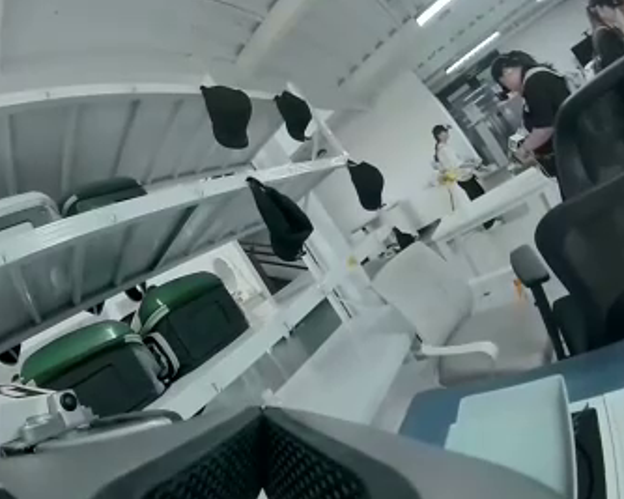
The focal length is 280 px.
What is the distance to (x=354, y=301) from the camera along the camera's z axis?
72.95 inches

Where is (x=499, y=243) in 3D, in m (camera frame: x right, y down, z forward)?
(2.388, -0.102, 3.367)

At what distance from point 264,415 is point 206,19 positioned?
2398 mm

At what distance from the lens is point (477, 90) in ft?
15.726

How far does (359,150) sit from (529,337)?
4.408 m

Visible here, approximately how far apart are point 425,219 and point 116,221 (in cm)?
473.0

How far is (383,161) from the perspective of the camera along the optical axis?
4707 mm

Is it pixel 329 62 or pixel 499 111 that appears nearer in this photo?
pixel 329 62

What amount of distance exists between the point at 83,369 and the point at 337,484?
2.132 feet

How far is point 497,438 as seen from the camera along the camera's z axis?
1.125 ft

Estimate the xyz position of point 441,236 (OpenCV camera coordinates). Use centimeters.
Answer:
(84.8, -9.2, 181.5)

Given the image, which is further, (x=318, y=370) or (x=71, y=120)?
(x=318, y=370)

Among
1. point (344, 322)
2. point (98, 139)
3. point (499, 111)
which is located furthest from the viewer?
point (499, 111)

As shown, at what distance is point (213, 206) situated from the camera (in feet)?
2.942

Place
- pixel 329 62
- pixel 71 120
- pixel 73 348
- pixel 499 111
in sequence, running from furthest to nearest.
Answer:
1. pixel 499 111
2. pixel 329 62
3. pixel 71 120
4. pixel 73 348

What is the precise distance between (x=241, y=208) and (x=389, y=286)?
69.0 cm

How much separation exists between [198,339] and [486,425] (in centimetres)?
65.0

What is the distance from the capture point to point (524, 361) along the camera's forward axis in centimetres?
78.5

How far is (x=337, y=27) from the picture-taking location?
2.535 meters

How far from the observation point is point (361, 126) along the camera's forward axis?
470.6 cm

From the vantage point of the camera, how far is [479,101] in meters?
4.835

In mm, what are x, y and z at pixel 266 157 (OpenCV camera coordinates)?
(-303, -632, 1895)

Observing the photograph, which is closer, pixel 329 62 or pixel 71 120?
pixel 71 120
